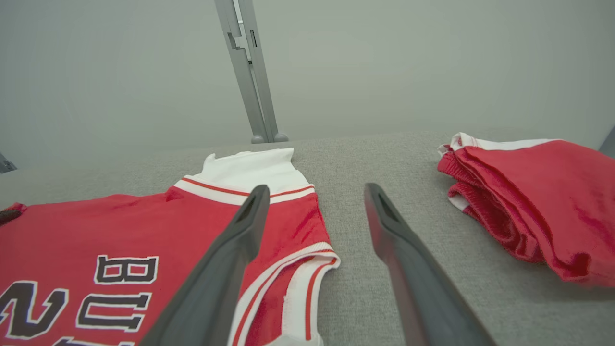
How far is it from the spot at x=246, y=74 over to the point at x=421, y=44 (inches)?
About 16.3 inches
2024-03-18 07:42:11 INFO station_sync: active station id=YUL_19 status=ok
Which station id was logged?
The logged station id is YUL_19.
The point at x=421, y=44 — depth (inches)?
About 20.6 inches
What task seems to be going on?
Handling or folding clothes
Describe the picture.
A two-fingered gripper hovers over a grey surface with a red and white lettered jersey on the left and a crumpled red and white cloth on the right.
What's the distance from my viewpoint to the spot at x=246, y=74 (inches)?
About 23.3 inches
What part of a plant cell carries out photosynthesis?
The chloroplast
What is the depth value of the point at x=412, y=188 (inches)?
About 9.9 inches
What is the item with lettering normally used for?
Wearing on the upper body
